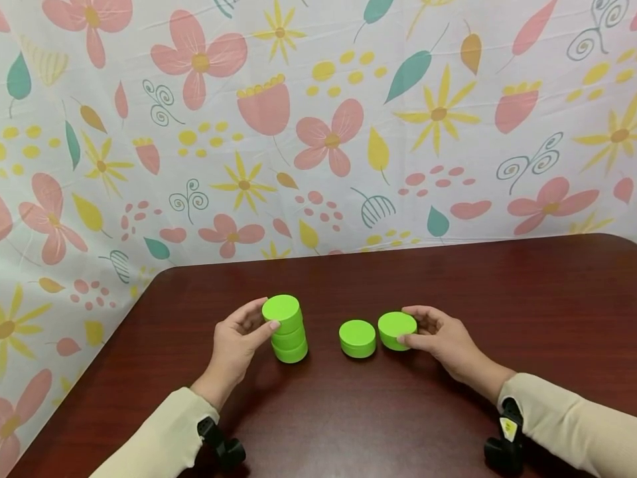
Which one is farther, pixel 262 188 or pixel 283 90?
pixel 262 188

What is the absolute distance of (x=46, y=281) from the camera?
40.4 cm

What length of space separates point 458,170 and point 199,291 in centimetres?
59.5

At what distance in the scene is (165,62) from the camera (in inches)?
18.55

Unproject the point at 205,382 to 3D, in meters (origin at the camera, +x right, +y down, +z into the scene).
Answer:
(-0.137, 0.193, 0.370)

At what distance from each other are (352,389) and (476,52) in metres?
0.55

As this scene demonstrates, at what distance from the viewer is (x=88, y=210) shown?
51.8cm

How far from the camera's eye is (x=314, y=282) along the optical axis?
2.251 ft

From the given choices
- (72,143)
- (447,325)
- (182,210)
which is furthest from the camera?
(182,210)

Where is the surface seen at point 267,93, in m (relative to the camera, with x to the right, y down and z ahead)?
(-0.083, -0.263, 0.505)

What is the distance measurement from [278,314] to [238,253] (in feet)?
1.17

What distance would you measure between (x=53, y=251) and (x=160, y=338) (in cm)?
24.7

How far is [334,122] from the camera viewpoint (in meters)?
0.55

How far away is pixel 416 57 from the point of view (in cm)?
47.9

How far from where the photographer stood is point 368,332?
480 mm

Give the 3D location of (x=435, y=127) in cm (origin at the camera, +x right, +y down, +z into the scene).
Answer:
(19.2, -20.4, 54.4)

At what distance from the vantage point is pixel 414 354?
48.3cm

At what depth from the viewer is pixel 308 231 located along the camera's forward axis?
697mm

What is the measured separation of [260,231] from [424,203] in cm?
34.5

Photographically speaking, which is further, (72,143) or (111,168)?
(111,168)

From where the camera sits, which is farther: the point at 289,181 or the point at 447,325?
the point at 289,181

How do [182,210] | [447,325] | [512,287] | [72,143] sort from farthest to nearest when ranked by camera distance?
[182,210] → [512,287] → [72,143] → [447,325]

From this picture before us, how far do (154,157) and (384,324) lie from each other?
21.25 inches
